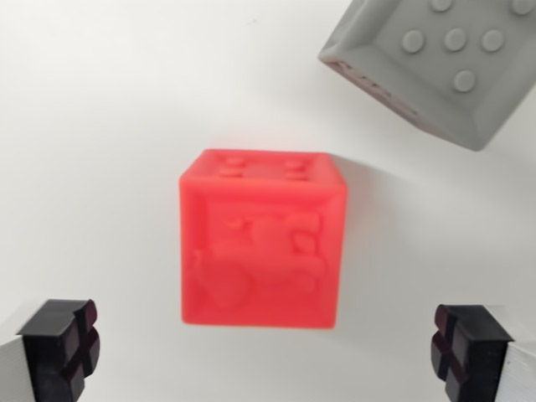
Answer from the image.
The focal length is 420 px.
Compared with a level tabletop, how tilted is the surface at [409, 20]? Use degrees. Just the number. 1
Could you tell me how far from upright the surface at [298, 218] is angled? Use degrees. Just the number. 86
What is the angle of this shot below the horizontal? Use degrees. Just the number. 73
